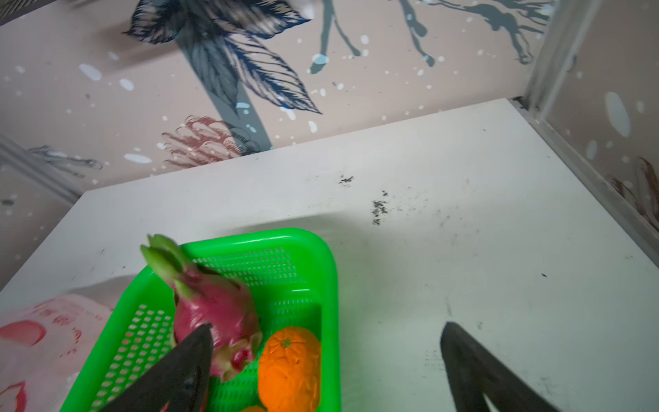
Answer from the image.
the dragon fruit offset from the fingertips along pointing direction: 4.8 in.
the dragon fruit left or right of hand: Left.
